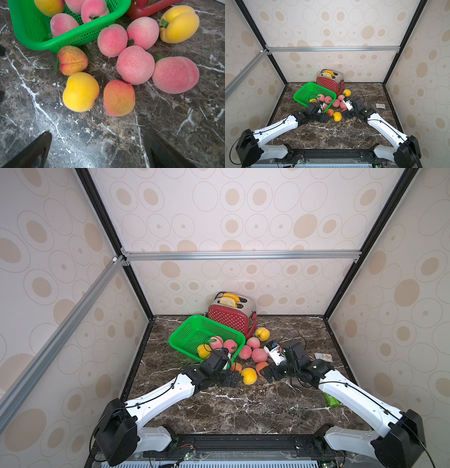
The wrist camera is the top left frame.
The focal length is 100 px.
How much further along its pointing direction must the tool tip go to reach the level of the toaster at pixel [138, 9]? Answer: 245 mm
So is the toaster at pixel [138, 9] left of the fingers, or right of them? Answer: Right
